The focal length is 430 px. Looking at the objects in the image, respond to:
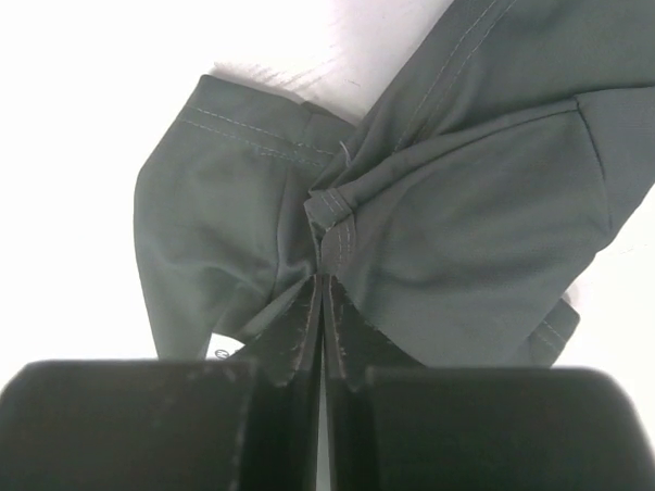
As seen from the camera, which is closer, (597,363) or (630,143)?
(630,143)

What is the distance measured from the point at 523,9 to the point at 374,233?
10.3cm

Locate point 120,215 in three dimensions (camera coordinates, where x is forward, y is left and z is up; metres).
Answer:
(0.208, 0.103, 0.015)

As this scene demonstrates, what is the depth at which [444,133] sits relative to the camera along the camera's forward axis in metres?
0.170

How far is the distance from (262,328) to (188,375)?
0.519 feet

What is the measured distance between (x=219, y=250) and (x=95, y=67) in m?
0.096

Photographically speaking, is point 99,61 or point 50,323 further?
point 50,323

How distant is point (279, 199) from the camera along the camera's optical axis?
0.590 feet

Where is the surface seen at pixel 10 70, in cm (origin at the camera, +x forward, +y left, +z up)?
(18.3, 14.0, 7.7)

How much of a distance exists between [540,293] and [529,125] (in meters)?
0.070

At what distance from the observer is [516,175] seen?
0.171 metres

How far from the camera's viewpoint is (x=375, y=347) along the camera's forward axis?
86 mm

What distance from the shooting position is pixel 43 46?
179 millimetres

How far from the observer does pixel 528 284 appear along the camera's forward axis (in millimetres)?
178

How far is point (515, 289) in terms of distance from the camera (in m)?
0.179

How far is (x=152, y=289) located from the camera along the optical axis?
21.2 centimetres

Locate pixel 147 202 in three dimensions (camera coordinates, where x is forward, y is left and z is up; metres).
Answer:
(0.192, 0.083, 0.020)

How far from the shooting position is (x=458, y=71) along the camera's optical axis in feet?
0.545

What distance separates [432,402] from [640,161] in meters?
0.192

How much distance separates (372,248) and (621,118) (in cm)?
11.3

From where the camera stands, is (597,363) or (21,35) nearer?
(21,35)

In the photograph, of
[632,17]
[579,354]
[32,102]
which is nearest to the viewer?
[632,17]

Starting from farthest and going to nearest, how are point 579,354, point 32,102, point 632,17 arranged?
point 579,354 → point 32,102 → point 632,17
